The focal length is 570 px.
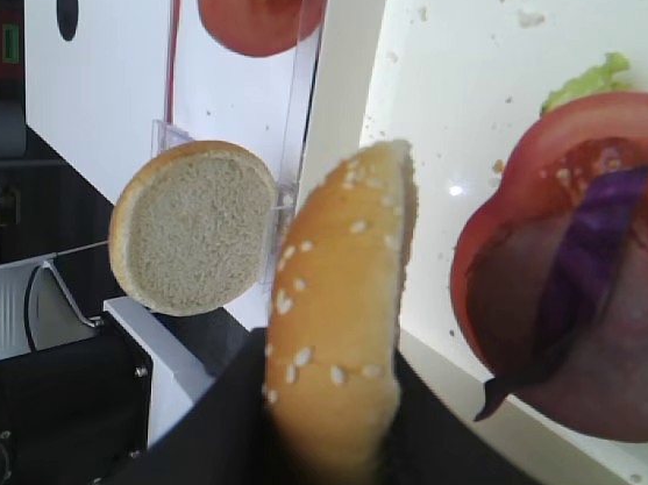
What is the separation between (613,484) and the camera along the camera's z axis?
183mm

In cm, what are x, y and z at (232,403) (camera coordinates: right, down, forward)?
(-1.4, 2.4, 8.7)

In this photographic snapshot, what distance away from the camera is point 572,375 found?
15.3 centimetres

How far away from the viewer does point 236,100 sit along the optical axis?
0.329 metres

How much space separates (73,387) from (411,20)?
0.311 meters

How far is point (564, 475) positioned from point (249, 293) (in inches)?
8.00

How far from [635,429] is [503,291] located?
0.150 ft

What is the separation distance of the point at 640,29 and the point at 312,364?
145 mm

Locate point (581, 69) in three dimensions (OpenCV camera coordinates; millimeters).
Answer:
(80, -54, 175)

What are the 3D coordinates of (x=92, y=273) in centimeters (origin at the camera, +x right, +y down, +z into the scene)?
(-98.1, 13.2, 242.4)

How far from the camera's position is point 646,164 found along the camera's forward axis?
0.138 metres

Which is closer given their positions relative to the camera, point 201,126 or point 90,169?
point 201,126

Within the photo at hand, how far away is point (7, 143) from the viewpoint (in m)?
2.981

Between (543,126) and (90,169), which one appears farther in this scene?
(90,169)

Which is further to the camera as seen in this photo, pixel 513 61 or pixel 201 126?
pixel 201 126

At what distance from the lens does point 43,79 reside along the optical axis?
59.8cm

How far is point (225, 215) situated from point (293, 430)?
0.661 feet

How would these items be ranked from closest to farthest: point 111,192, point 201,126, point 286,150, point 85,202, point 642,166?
point 642,166 → point 286,150 → point 201,126 → point 111,192 → point 85,202

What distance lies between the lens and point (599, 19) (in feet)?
0.555

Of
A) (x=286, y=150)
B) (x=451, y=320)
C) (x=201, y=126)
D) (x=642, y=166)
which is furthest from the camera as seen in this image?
(x=201, y=126)

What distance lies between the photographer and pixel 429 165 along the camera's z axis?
22.5 centimetres

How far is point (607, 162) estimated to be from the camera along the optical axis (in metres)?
0.144
